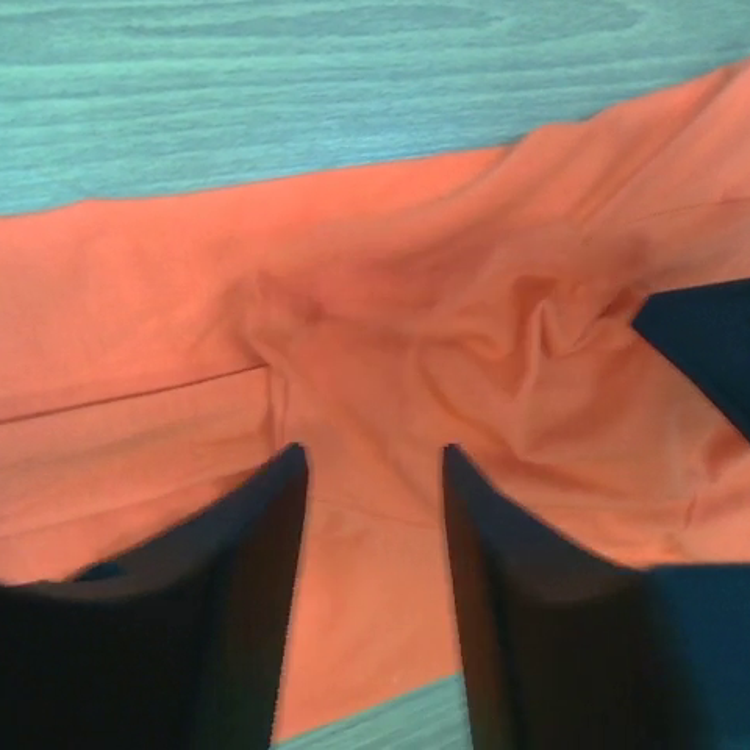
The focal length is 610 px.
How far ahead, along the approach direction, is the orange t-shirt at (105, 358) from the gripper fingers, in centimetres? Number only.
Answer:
5.1
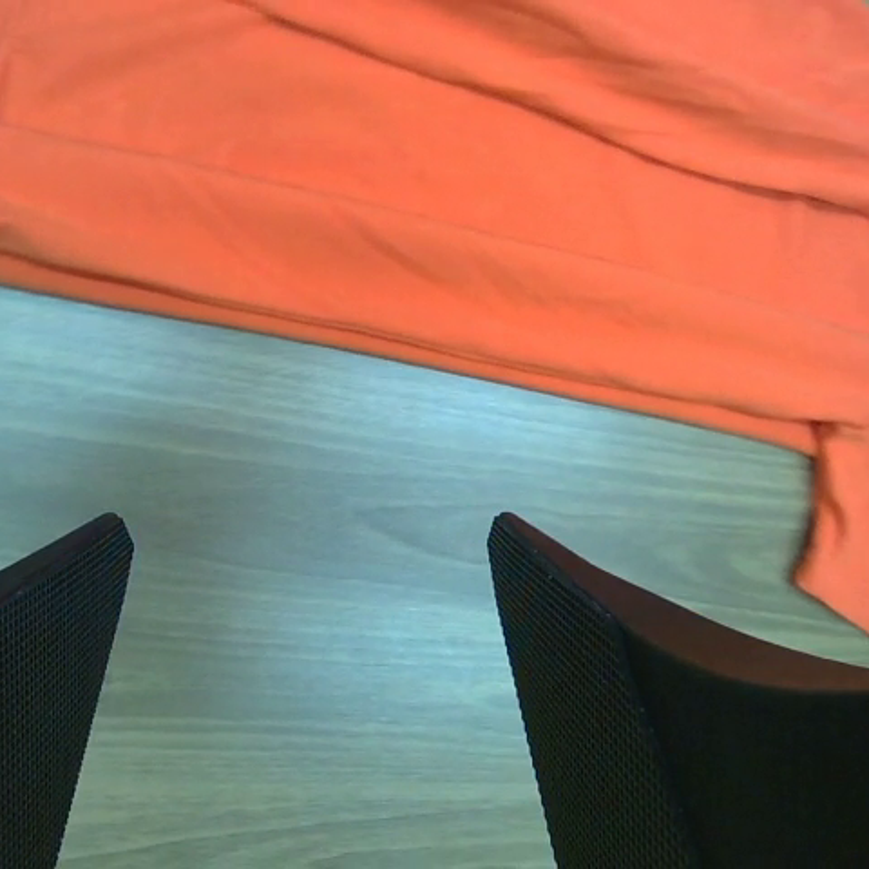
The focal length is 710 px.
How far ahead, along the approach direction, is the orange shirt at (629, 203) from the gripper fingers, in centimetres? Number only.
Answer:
17.8
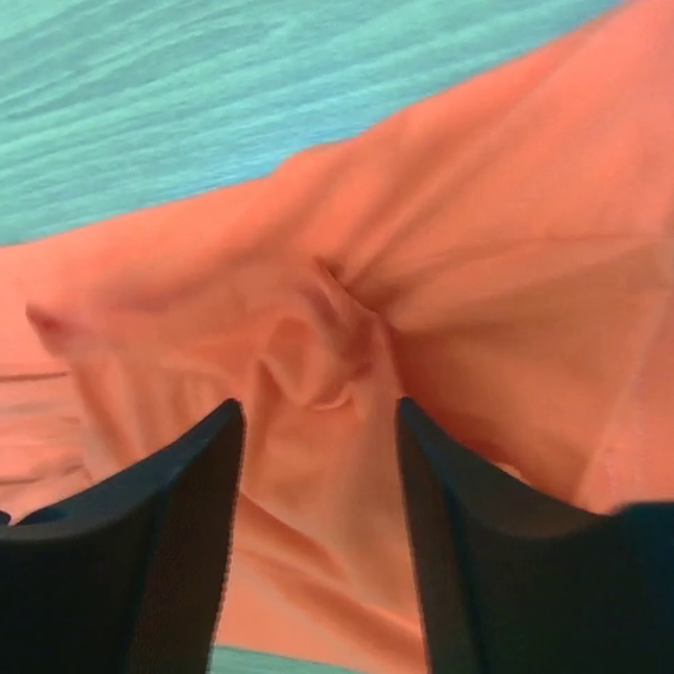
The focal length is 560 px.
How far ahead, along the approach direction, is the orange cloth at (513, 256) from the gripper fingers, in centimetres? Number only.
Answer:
5.2
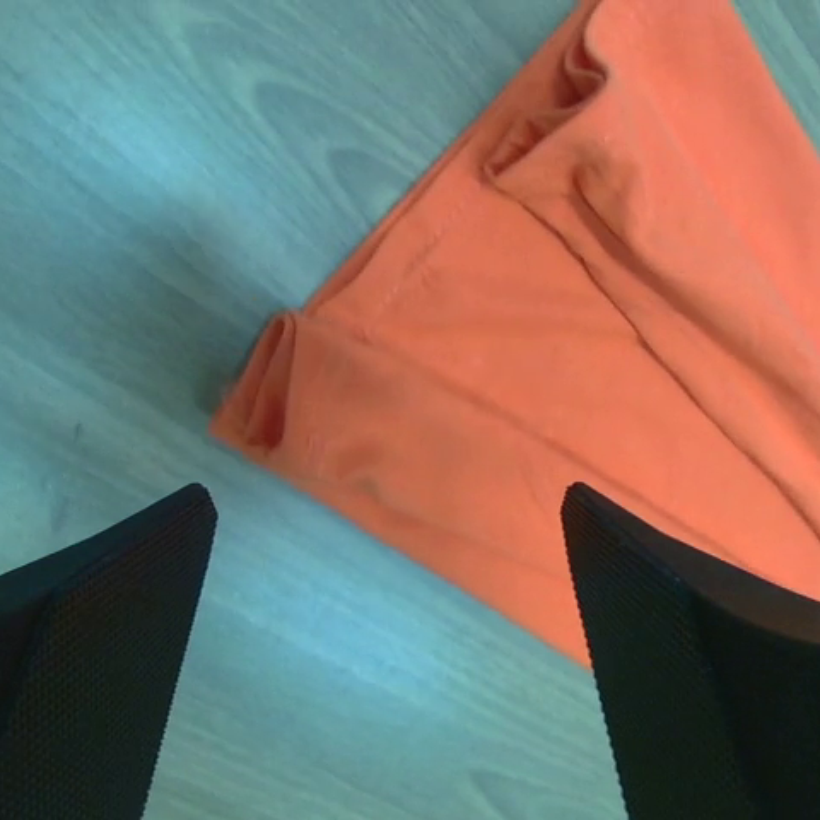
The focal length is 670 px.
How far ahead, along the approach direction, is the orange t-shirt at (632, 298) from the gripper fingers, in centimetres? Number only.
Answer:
9.4
